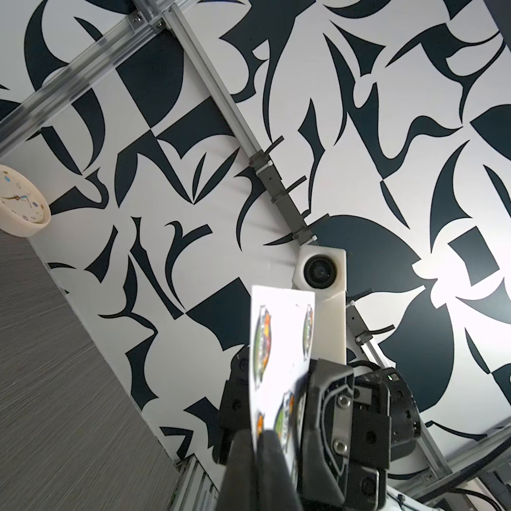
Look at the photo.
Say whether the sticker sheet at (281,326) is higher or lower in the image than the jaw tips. In the image, the sticker sheet at (281,326) appears higher than the jaw tips.
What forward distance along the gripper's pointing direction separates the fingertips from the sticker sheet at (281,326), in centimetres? Close to 2.4 cm.
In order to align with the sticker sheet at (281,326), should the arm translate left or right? Right, judging by the image.
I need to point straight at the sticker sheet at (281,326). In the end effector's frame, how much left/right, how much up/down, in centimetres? It's 1.0 cm right and 2.5 cm up in the gripper's frame.
